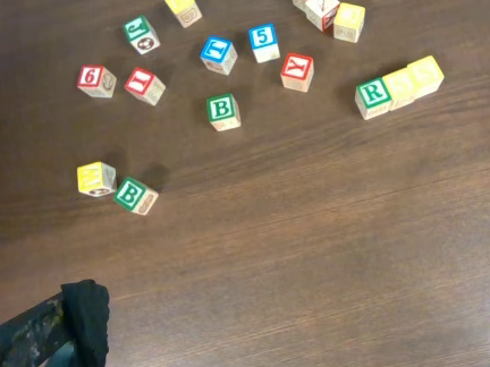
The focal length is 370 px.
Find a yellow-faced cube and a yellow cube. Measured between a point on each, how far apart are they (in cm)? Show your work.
Yellow-faced cube: at (98, 173), depth ≈ 41.6 cm
Yellow cube: at (428, 77), depth ≈ 39.7 cm
Offset across the image ≈ 38.1 cm
Depth offset = 41.6 − 39.7 = 1.9 cm
Total distance = √(offset across the image² + depth offset²) = √(38.1² + 1.9²) = 38.1 cm
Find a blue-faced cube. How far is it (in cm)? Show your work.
Position in the image: (263, 37)
Edge pixels: (260, 26), (269, 60)
Apparent size = √((269 − 260)² + (60 − 26)²) = 35 px
True size ≈ 4.0 cm
Depth = focal length × true size / apparent size = 370 × 4.0 / 35 = 42.3 cm
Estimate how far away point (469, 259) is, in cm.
37.3
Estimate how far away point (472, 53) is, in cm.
42.9
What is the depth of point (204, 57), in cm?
43.9
